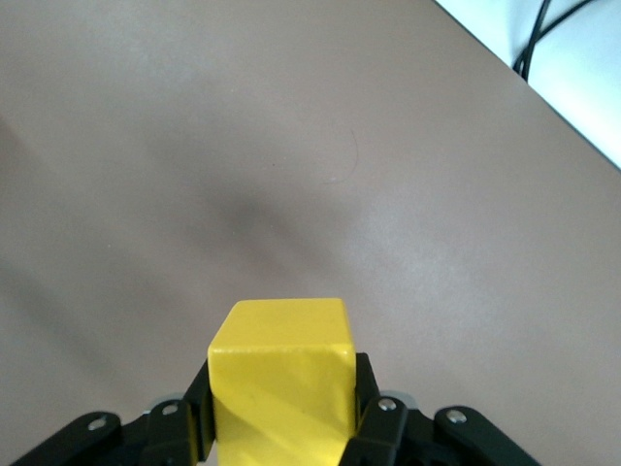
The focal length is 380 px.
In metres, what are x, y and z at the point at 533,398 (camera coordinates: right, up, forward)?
(0.204, -0.152, 0.345)

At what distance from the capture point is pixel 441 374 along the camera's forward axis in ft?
1.15

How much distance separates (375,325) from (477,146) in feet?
0.63

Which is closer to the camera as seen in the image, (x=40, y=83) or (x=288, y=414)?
(x=288, y=414)

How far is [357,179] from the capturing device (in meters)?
0.35

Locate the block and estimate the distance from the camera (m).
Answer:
[280,375], 0.124 m

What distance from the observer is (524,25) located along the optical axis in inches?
13.75

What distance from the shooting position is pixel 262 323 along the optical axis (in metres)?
0.14

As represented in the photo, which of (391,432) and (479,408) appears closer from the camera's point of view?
(391,432)

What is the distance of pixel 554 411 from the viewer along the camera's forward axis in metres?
0.34

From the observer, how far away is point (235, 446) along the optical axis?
5.04 inches

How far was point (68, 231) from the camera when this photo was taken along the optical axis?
0.37 meters

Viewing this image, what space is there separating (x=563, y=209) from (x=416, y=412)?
1.005 ft

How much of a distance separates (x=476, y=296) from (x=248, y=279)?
0.21 meters

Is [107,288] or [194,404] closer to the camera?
[194,404]

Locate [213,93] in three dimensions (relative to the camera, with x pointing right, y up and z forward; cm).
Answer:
(-9.5, 13.5, 36.0)

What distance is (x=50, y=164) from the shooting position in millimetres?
371

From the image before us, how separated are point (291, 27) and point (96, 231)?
0.901ft
